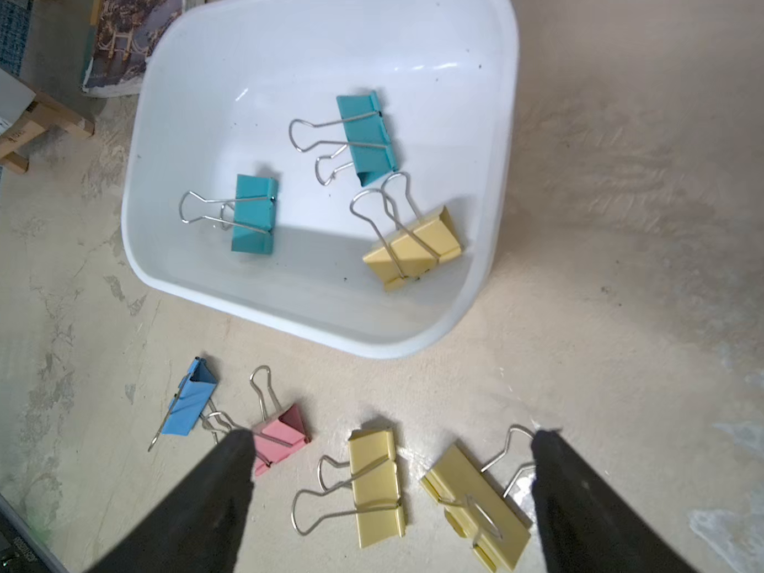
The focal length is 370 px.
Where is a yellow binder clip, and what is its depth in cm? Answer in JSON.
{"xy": [422, 245], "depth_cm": 20.1}
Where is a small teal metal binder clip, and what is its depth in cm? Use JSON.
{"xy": [374, 162], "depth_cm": 22.8}
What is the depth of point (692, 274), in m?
0.163
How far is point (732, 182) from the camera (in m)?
0.160
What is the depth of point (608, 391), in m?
0.174
